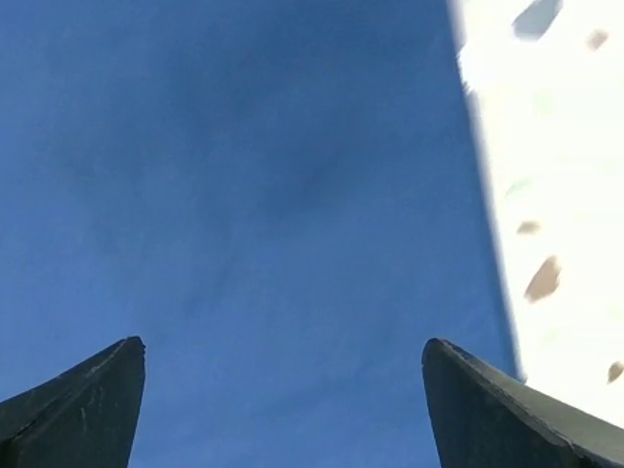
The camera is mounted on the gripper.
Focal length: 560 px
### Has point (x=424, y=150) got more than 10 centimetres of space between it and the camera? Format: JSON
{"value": true}

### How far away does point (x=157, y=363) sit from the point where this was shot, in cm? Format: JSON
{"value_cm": 24.5}

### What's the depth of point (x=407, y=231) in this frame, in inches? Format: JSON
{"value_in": 8.6}

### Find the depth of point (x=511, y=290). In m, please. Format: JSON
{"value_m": 0.235}

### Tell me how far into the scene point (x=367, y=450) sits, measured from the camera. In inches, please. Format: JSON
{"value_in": 10.8}

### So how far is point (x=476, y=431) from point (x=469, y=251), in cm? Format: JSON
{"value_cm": 12.5}

